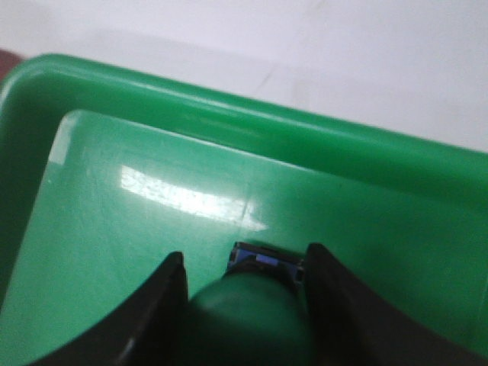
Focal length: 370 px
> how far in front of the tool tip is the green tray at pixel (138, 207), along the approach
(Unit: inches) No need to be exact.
3 in
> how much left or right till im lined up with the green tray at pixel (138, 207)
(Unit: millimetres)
55 mm left
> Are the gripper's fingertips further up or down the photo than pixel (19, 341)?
up
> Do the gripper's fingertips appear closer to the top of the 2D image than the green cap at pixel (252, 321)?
yes
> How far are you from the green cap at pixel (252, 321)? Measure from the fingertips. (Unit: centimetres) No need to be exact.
3 cm
